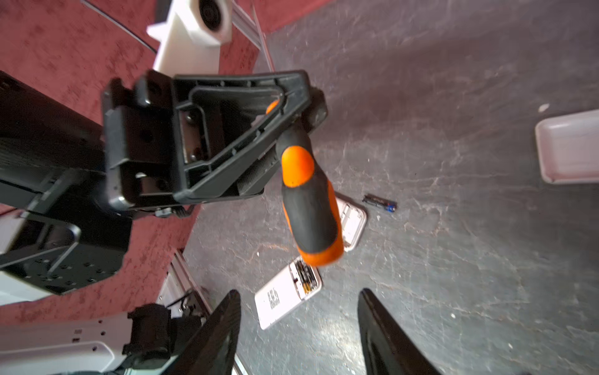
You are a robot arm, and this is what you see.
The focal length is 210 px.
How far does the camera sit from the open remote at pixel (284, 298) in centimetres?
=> The camera sees the open remote at pixel (284, 298) at a depth of 31.6 centimetres.
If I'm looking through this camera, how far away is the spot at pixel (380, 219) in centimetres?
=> In this image, the depth of the spot at pixel (380, 219) is roughly 27.0 centimetres.
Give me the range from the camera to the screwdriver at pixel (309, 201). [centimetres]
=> The screwdriver at pixel (309, 201) appears at a camera distance of 9.0 centimetres.
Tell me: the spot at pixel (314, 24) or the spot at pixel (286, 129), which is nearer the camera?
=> Of the spot at pixel (314, 24) and the spot at pixel (286, 129), the one in front from the camera's view is the spot at pixel (286, 129).
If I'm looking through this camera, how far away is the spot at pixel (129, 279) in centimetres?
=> The spot at pixel (129, 279) sits 61.4 centimetres from the camera.
